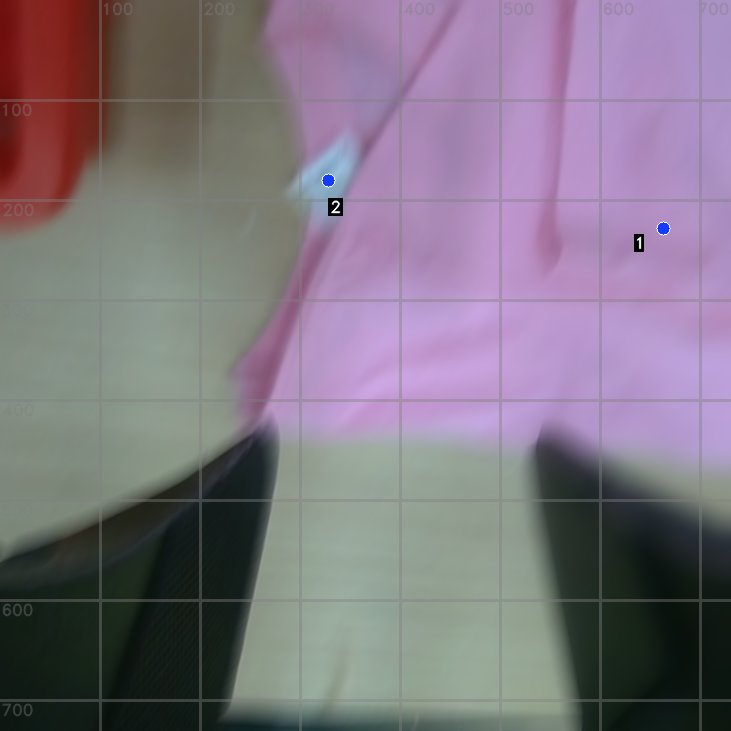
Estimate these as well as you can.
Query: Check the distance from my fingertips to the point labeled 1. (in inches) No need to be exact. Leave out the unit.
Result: 8
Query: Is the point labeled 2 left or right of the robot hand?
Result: left
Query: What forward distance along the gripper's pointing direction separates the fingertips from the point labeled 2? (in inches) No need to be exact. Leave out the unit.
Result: 6
